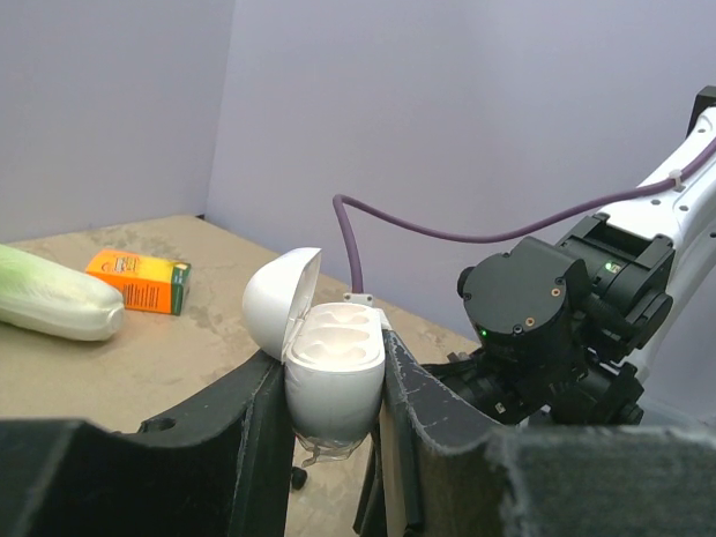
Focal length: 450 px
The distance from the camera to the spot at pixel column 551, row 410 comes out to 46.5 centimetres.
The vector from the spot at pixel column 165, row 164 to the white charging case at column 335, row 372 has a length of 87.4 centimetres.
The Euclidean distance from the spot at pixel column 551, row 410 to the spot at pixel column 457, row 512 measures 48.3 centimetres.
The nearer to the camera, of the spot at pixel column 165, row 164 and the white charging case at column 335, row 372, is the white charging case at column 335, row 372.
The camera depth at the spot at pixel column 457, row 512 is 4.1 centimetres.
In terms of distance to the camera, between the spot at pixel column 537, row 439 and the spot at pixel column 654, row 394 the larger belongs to the spot at pixel column 654, row 394.
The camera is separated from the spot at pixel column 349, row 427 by 10.2 centimetres.
